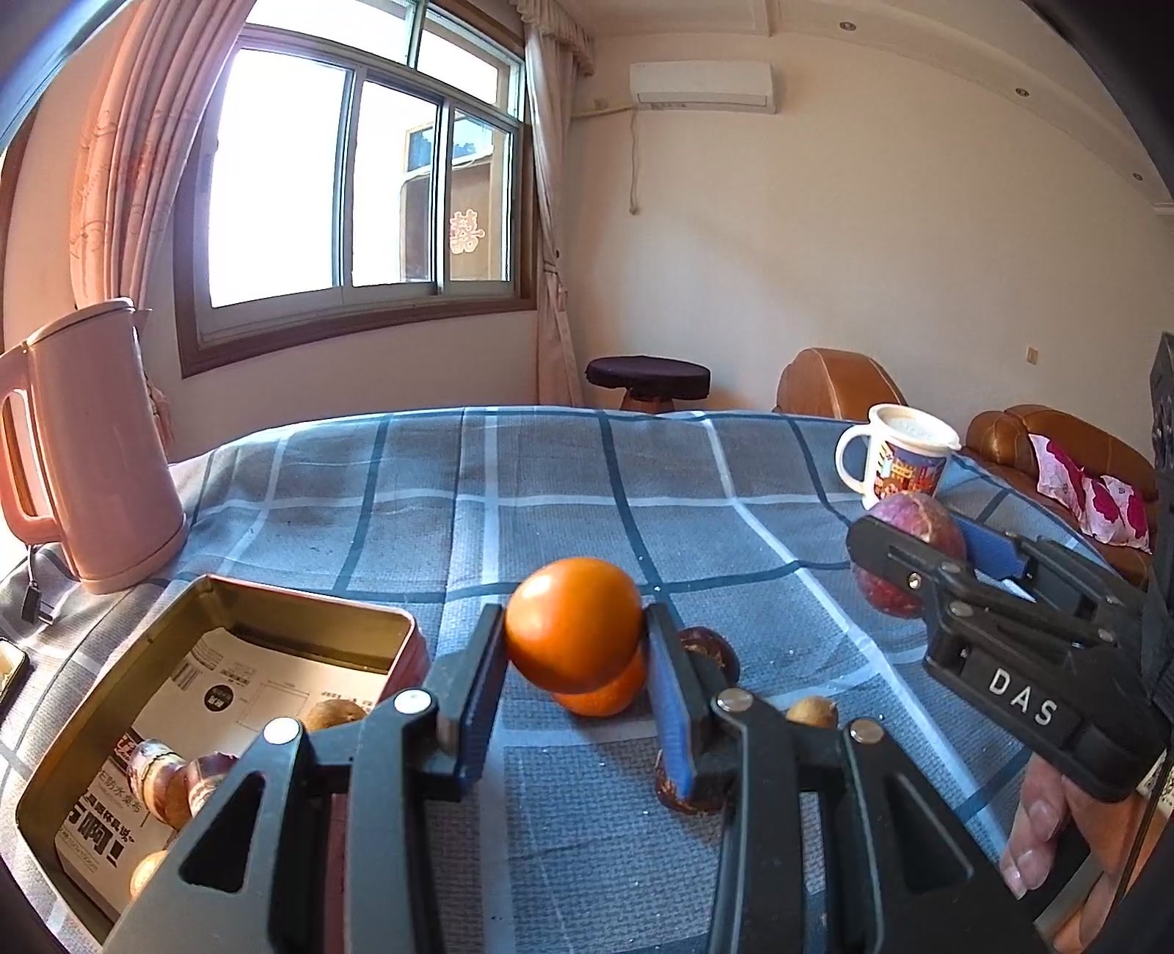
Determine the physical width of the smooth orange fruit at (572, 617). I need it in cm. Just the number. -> 3.4
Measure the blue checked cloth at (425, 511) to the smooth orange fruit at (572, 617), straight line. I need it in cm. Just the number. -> 24.9
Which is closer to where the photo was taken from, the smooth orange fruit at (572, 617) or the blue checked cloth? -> smooth orange fruit
